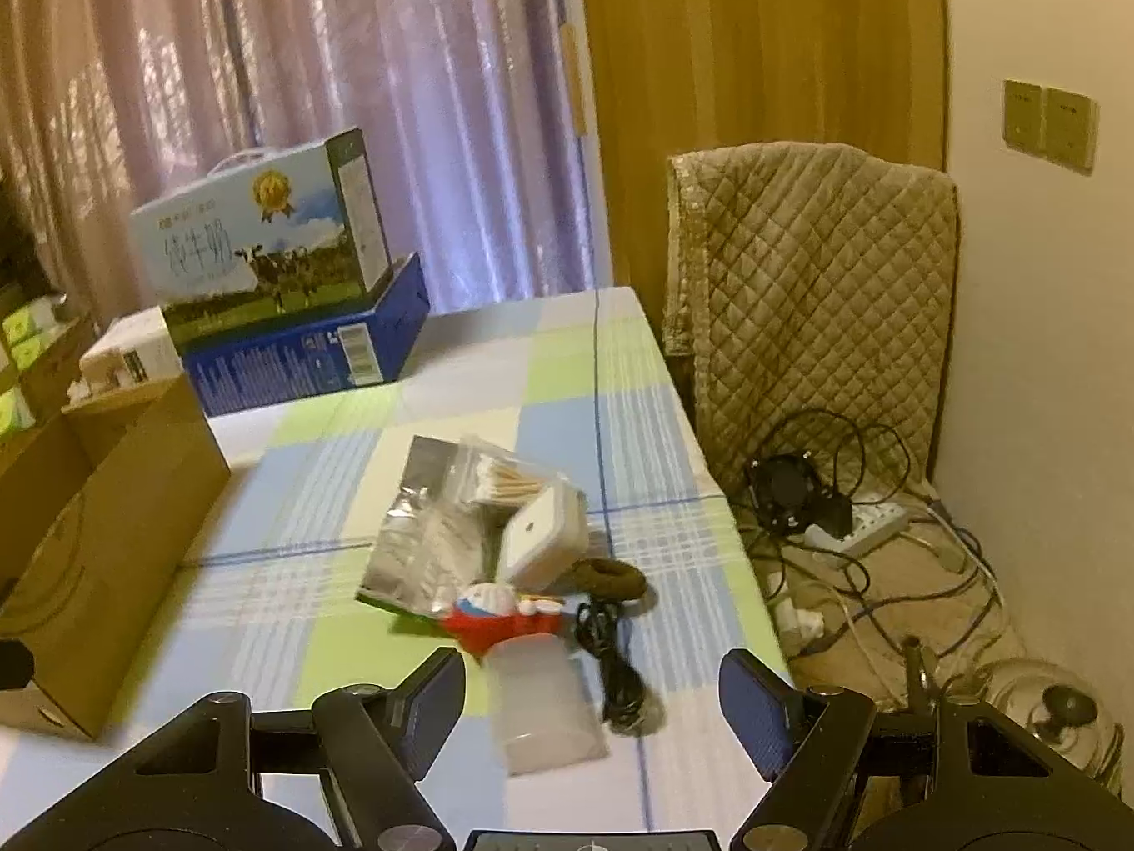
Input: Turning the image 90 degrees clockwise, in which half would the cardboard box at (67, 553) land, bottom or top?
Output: top
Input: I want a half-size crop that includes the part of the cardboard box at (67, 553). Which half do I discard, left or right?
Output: right
